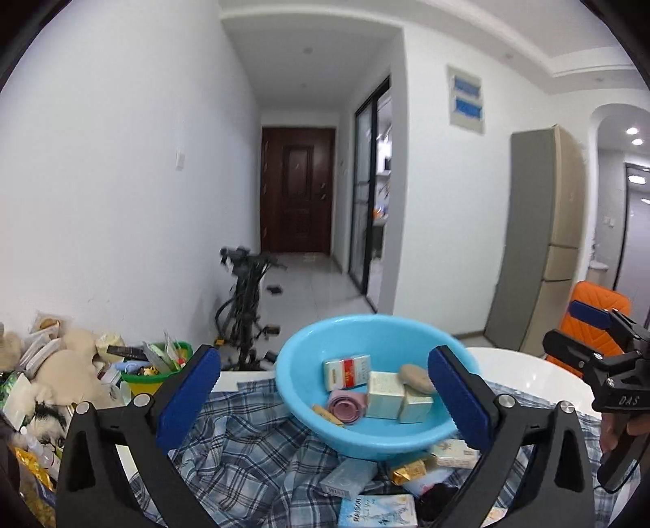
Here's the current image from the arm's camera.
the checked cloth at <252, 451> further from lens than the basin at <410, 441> Yep
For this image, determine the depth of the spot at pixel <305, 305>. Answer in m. It's 2.431 m away.
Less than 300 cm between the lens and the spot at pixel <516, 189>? Yep
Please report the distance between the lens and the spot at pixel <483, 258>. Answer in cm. Roughly 161.1 cm from the viewpoint.
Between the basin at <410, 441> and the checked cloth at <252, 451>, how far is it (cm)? My estimate is 23.3 cm.
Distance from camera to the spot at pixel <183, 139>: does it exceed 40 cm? Yep
